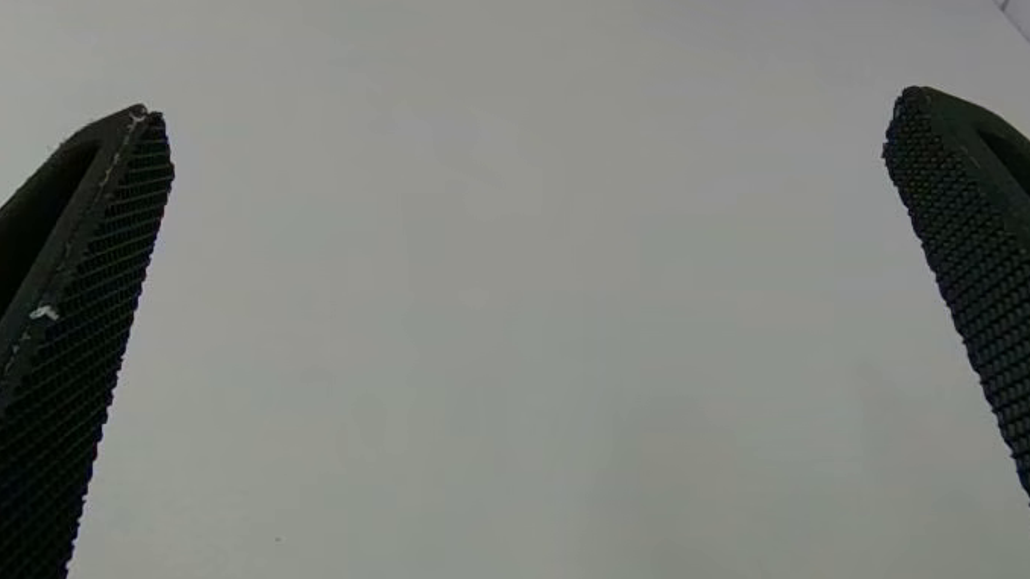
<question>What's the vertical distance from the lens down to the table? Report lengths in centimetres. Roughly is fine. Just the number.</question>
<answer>21</answer>
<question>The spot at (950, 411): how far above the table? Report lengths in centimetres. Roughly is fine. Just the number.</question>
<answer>0</answer>
